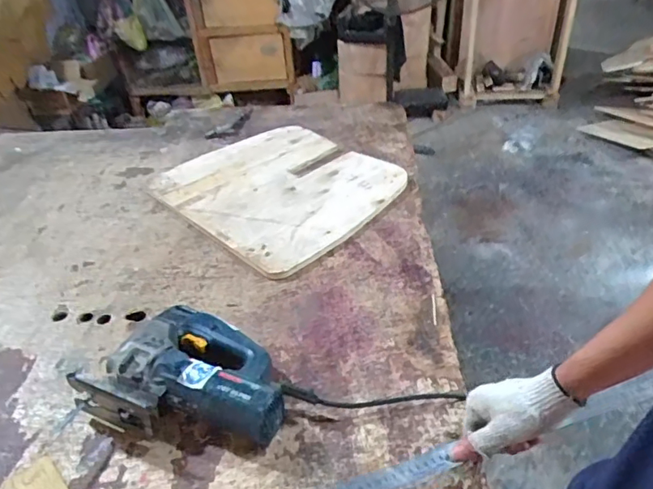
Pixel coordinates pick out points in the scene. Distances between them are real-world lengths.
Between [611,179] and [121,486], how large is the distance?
2101mm

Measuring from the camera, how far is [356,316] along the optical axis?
801 millimetres

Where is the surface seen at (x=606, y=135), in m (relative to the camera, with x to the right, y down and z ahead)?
(1.194, -0.465, 2.256)

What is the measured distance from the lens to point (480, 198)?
215.2 centimetres

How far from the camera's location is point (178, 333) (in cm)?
73.5

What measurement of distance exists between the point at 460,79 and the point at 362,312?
6.279 ft

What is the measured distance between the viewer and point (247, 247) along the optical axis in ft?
3.03

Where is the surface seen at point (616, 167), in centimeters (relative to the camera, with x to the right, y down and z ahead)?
(118.1, -31.1, 215.0)

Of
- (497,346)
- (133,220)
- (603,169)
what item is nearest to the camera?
(133,220)

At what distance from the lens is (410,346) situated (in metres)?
0.75

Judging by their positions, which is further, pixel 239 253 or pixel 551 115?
pixel 551 115

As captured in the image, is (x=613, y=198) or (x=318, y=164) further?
(x=613, y=198)

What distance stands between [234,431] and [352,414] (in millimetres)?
147

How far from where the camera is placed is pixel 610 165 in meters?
2.16

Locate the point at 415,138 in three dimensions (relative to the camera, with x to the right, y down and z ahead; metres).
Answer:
(0.405, -0.483, 2.415)

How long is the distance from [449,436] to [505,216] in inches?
62.30

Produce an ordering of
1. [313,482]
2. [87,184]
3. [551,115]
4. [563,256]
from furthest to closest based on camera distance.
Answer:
[551,115], [563,256], [87,184], [313,482]

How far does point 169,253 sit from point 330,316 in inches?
13.29

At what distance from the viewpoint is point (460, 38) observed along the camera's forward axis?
247.4 centimetres

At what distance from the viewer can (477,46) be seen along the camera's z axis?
2.40 m

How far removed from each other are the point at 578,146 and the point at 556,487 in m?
1.48

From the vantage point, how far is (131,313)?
0.84 meters

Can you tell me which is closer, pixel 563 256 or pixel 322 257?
pixel 322 257
